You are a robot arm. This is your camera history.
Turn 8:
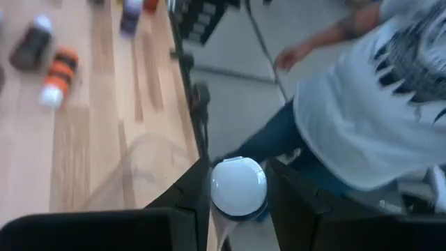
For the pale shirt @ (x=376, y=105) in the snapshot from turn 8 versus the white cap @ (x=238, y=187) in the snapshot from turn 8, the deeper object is the pale shirt.
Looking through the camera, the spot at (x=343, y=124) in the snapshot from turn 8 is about 64.6 centimeters away.
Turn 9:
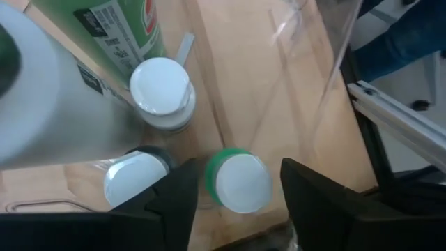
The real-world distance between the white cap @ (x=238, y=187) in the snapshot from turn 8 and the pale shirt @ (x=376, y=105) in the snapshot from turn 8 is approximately 59.9 centimeters.
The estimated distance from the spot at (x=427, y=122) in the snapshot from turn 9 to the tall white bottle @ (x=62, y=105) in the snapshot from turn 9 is 24.7 centimeters.
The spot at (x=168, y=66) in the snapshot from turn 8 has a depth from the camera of 51.6 centimeters.
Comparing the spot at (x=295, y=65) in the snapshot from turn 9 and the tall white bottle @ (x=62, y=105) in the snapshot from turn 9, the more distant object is the spot at (x=295, y=65) in the snapshot from turn 9.
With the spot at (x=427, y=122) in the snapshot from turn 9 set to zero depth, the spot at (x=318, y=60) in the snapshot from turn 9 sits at 5.0 centimeters.
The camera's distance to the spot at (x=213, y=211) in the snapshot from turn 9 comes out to 20.2 centimeters.
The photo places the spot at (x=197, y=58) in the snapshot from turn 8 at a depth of 184.8 centimeters.
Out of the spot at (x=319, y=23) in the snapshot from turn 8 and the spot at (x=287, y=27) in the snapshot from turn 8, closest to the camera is the spot at (x=287, y=27) in the snapshot from turn 8.
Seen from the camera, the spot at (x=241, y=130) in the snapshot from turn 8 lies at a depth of 172.2 centimeters.
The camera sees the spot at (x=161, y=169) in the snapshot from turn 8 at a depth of 39.4 centimeters.
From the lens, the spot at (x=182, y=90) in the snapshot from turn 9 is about 10.7 centimeters away.
